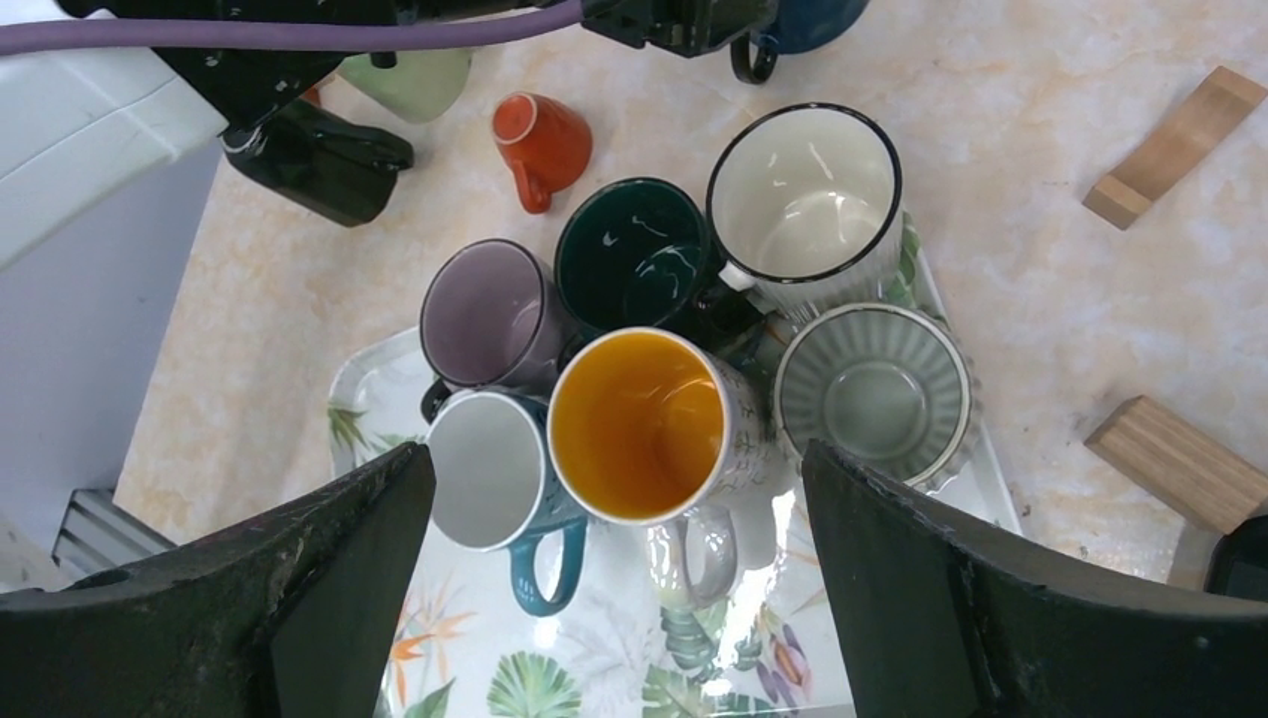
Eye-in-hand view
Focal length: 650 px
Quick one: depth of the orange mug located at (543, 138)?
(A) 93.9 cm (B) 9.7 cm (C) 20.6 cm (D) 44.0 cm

D

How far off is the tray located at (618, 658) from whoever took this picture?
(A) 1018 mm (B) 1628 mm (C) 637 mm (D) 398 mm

D

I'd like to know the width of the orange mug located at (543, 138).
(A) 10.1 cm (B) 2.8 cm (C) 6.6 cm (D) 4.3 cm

C

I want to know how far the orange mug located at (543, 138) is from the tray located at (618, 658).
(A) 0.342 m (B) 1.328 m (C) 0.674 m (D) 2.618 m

A

